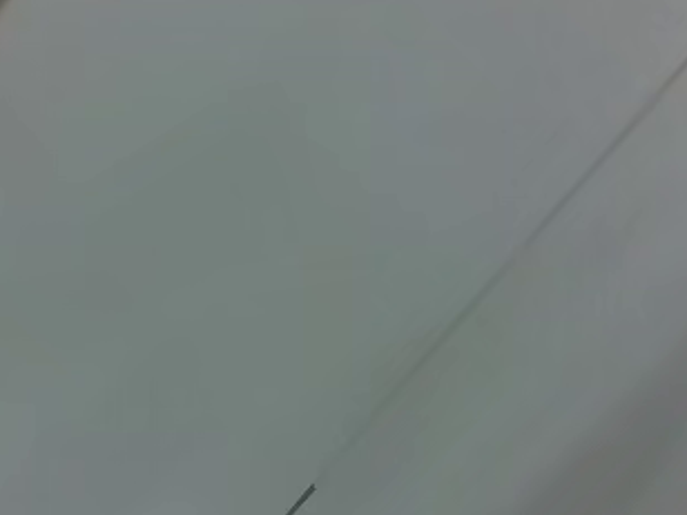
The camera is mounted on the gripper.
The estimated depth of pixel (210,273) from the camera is 50.6 cm.
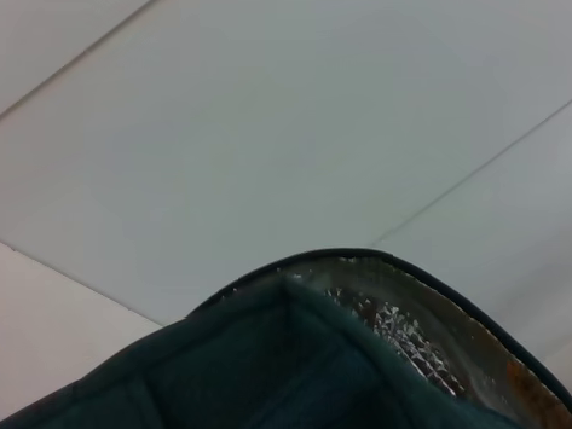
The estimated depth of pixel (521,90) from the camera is 63.2 cm.
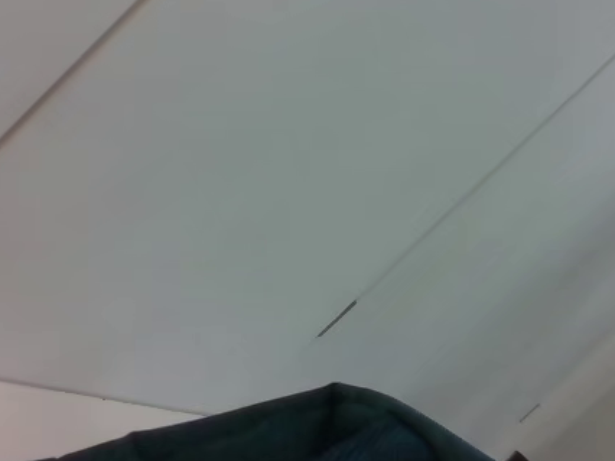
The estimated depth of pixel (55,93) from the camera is 39.4 cm.
